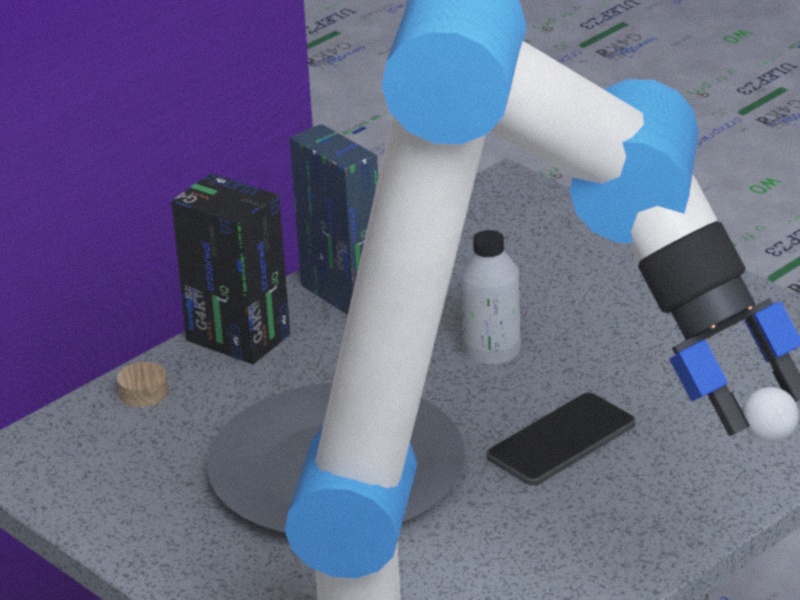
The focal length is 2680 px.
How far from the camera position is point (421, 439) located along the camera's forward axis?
2522 mm

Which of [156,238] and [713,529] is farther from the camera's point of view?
[156,238]

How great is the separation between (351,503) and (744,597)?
1.440 meters

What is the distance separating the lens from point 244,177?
319.4 centimetres

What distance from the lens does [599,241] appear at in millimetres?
2820

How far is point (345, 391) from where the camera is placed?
80.82 inches

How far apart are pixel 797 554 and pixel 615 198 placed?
157.2 cm

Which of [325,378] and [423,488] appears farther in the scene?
[325,378]

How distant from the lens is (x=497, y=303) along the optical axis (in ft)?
8.531

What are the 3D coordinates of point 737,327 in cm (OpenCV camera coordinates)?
(33.7, 2.7, 267.3)

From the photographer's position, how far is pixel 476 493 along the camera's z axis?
8.085 feet

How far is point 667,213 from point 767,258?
2.111 metres

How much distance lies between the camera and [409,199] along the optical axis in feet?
6.361

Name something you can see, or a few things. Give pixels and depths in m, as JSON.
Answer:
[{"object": "box", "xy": [231, 267], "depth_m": 2.602}, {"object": "cylinder", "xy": [142, 384], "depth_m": 2.600}]

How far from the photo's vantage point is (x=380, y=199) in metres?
1.959

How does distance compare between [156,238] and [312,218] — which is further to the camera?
[156,238]

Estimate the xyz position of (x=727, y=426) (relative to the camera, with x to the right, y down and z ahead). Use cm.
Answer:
(24.7, 9.5, 202.0)

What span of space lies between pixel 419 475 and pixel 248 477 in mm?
159
